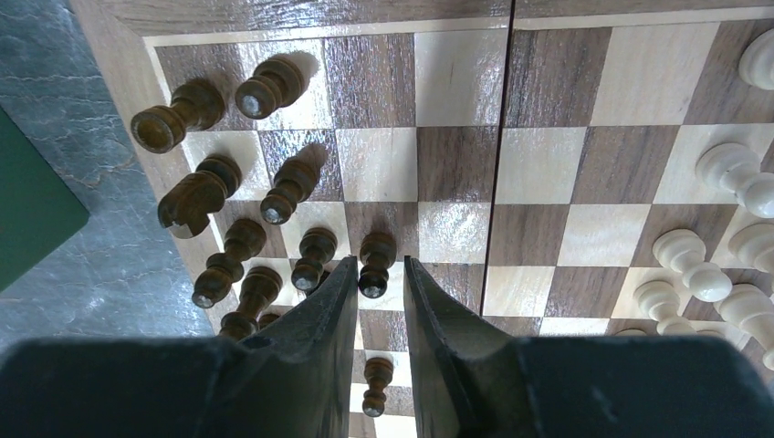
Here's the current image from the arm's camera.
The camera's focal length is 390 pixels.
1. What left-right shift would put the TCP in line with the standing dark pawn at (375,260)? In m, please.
Centering the tool tip on the standing dark pawn at (375,260) calls for a sideways translation of 0.002 metres left.
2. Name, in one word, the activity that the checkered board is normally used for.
Chess
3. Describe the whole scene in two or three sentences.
A wooden chessboard is seen from above, with dark brown pieces on the left and pale cream pieces on the right. The board lies on a bluish-grey, marble-patterned surface, and part of a dark green object shows at the left edge. Two black gripper fingers reach in from the bottom of the view.
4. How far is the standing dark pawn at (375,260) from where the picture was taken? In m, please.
Seen from the camera, the standing dark pawn at (375,260) lies at a depth of 0.157 metres.
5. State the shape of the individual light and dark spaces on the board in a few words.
They are square.
